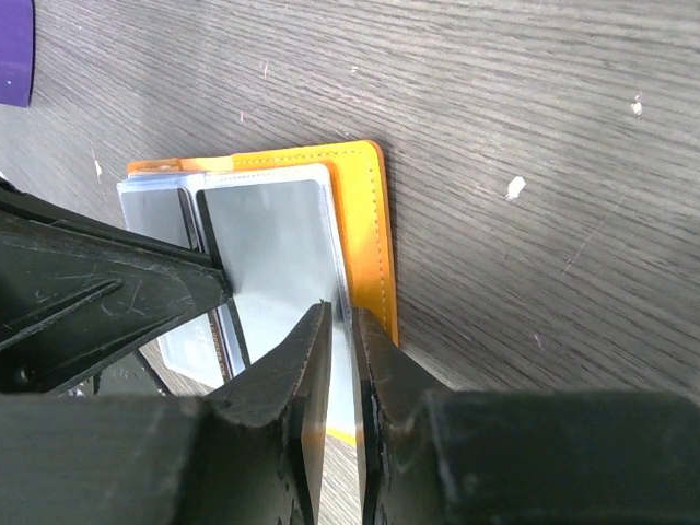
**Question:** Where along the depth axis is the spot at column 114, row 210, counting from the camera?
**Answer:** 293 mm

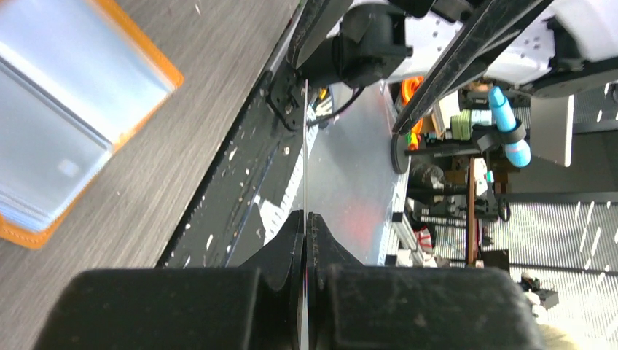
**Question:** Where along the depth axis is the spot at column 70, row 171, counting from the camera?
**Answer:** 199 mm

